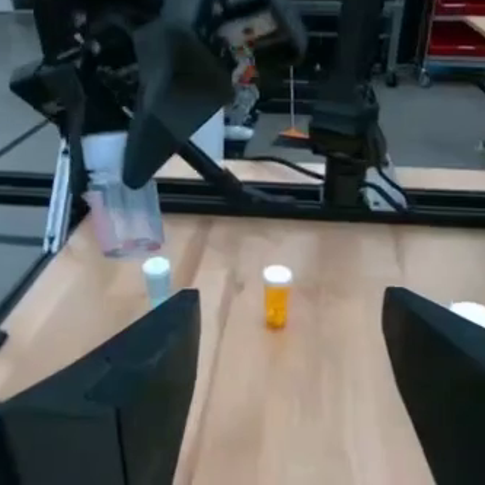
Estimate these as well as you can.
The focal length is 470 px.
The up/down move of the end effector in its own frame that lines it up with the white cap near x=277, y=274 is 15 cm down.
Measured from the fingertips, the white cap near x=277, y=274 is 34 cm away.
